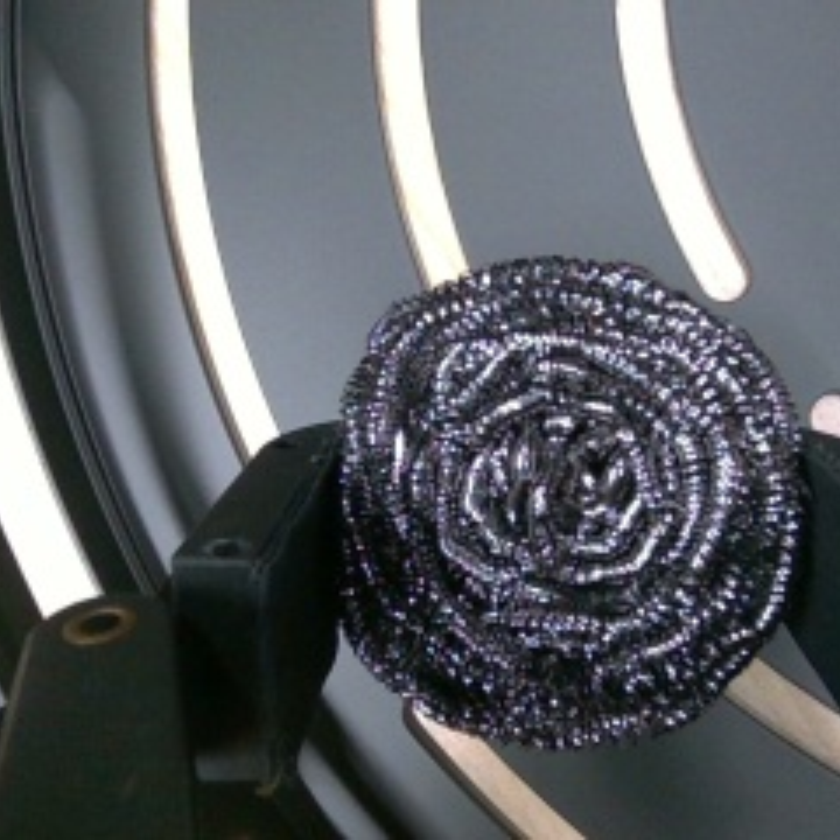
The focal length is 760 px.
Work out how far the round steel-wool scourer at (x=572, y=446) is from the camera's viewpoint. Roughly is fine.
7 centimetres
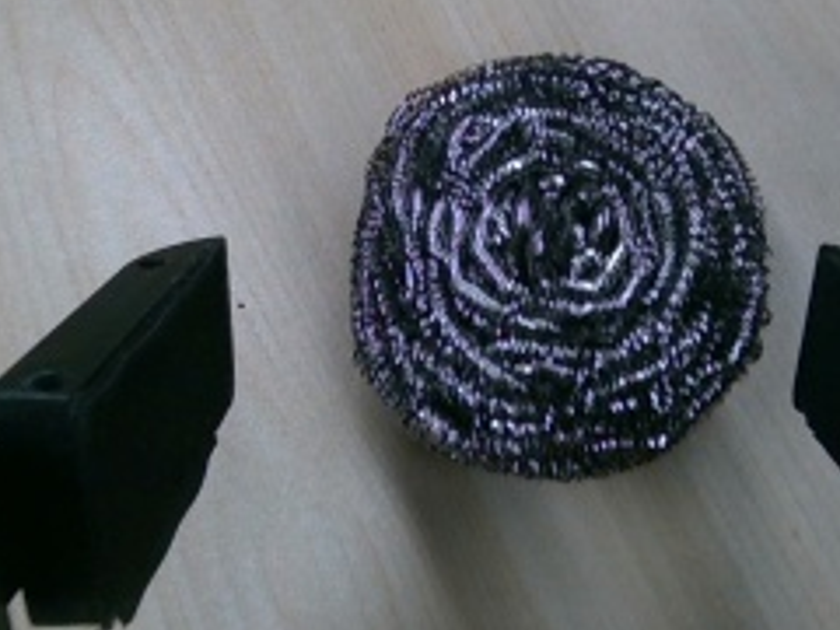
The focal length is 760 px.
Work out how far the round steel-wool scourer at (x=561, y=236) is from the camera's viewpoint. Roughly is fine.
9 centimetres
